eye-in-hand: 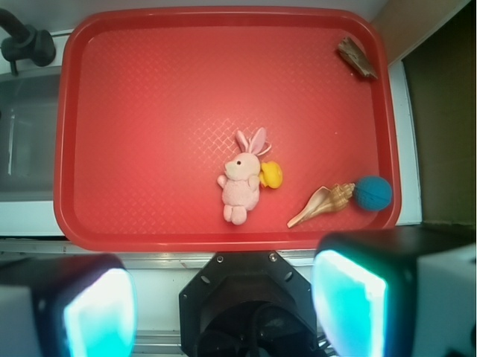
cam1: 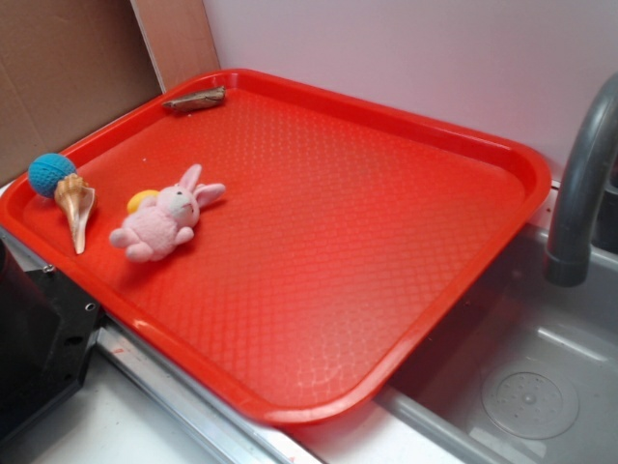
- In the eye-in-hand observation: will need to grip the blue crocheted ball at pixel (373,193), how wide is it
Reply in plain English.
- 0.045 metres or so.
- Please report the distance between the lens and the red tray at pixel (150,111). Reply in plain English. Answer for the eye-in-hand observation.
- I'd say 0.327 metres.
